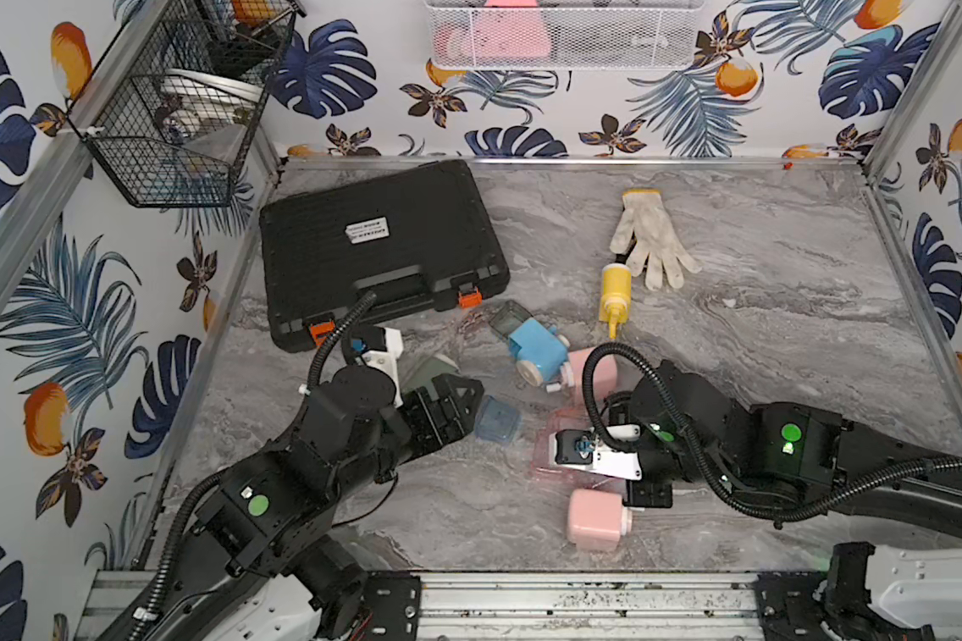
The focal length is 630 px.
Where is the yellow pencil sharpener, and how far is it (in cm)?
(616, 301), 95.6 cm
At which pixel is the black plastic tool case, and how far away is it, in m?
(342, 256), 1.015 m
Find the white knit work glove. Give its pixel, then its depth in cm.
(657, 247), 108.2 cm
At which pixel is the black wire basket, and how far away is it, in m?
(171, 112), 0.857 m
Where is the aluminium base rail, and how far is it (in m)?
(677, 615), 0.773 m
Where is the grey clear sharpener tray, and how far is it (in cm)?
(509, 317), 101.5 cm
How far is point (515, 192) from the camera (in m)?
1.200
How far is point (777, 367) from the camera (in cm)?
97.2
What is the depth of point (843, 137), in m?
1.255
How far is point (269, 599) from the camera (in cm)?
62.4
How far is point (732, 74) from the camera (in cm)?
112.0
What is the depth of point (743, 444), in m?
0.555
